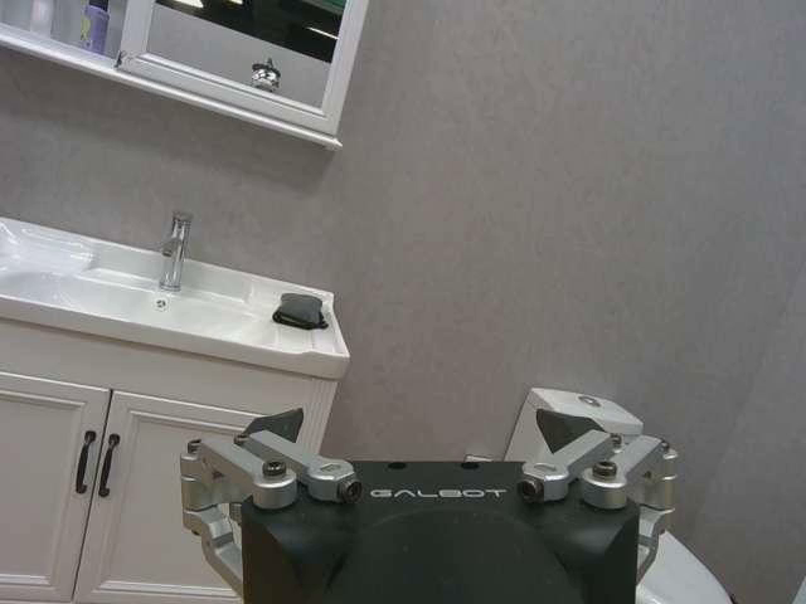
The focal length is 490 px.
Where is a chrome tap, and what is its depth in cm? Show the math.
Location: (174, 246)
Opposite edges: (166, 289), (180, 211)
Apparent size = sqrt((180 - 166)^2 + (289 - 211)^2) = 79 px
Physical size ≈ 19.0 cm
Depth = focal length * physical size / apparent size = 490 * 19.0 / 79 = 117.8 cm
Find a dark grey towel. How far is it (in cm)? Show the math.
Location: (300, 308)
Opposite edges: (278, 309), (322, 313)
Apparent size = sqrt((322 - 278)^2 + (313 - 309)^2) = 44 px
Physical size ≈ 10.8 cm
Depth = focal length * physical size / apparent size = 490 * 10.8 / 44 = 120.3 cm
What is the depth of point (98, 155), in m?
1.130
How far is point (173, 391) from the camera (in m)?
0.842
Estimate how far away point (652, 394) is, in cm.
162.3
